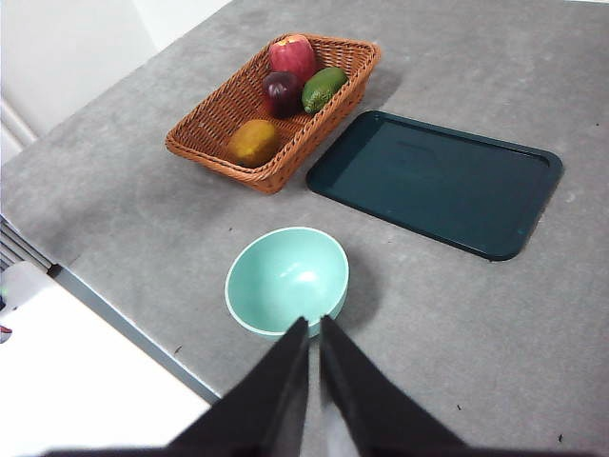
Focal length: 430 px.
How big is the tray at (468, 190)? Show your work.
Real size ≈ 26.7 cm
Edge pixels: (338, 138), (539, 213)
Size in the image = √((539 - 338)² + (213 - 138)²) = 215 px
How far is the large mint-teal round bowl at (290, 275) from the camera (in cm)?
41.9
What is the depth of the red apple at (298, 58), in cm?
62.5
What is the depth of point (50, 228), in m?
0.604
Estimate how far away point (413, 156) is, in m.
0.537
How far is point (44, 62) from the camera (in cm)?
129.3
